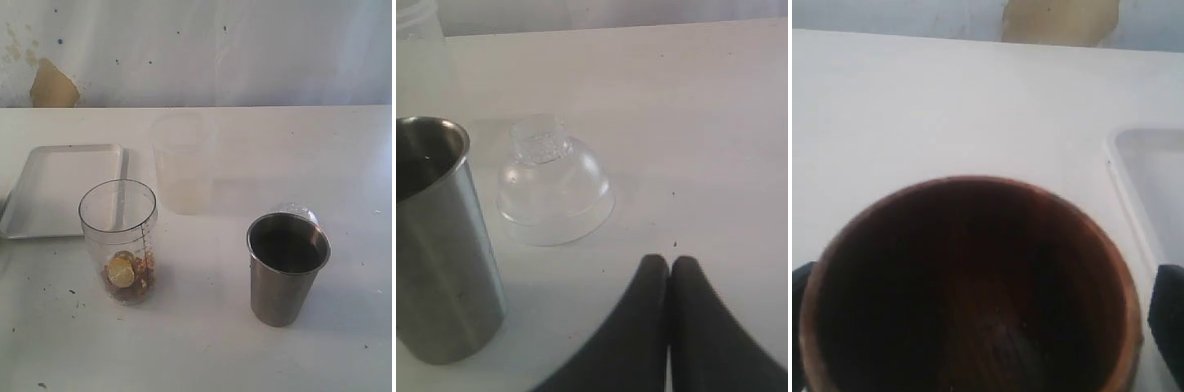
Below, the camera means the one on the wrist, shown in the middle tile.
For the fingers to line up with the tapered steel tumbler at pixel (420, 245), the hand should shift 4.5 in left.
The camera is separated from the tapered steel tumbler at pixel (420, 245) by 9.2 in.
